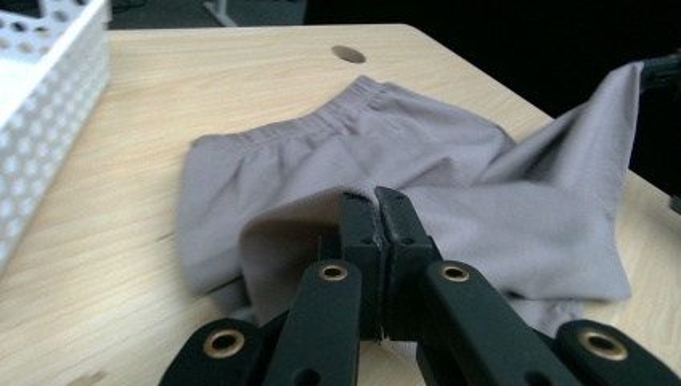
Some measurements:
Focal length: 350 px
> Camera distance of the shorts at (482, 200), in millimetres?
275
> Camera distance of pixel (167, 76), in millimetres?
325
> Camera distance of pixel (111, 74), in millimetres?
302
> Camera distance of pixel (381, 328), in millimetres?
84
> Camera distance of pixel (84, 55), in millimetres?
226
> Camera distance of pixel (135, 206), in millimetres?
220
